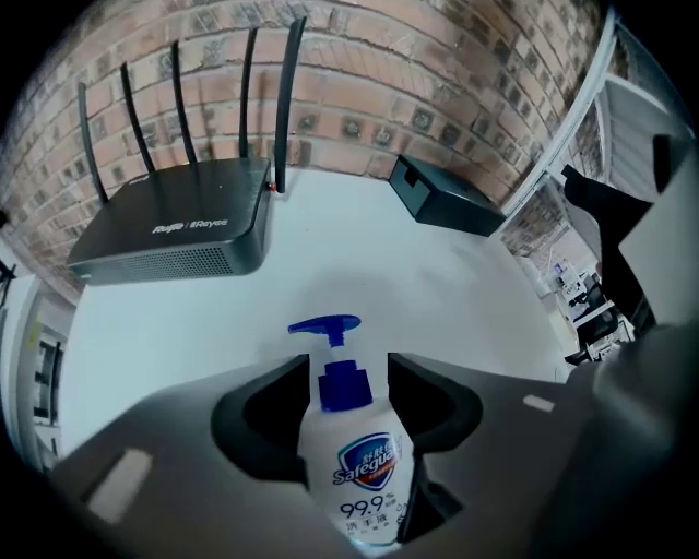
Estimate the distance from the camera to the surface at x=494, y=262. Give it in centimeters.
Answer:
26.7 centimetres
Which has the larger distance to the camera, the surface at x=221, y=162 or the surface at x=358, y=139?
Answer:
the surface at x=358, y=139
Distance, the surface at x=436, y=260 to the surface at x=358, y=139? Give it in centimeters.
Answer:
25.9 centimetres
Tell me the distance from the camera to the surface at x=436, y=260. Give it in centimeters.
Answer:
21.5 centimetres
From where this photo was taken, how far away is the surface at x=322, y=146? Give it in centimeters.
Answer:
25.7 centimetres
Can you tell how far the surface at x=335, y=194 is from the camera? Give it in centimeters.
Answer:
24.9 centimetres
